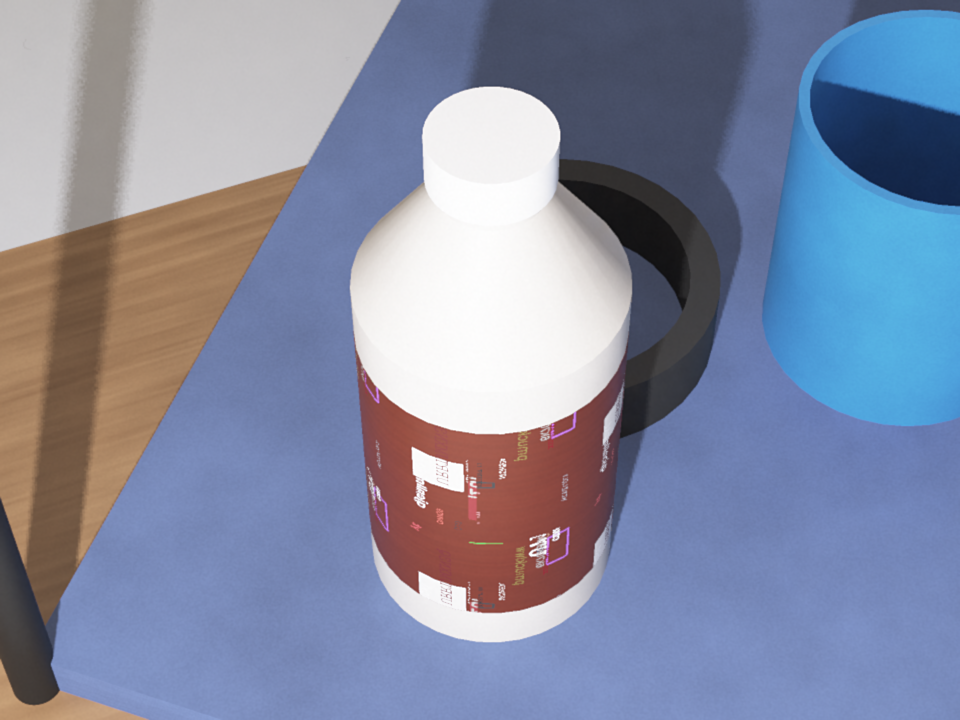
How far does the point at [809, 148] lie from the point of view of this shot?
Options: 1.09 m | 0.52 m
0.52 m
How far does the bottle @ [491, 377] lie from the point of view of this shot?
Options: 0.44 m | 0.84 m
0.44 m
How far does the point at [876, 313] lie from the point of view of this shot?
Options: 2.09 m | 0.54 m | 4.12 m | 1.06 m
0.54 m
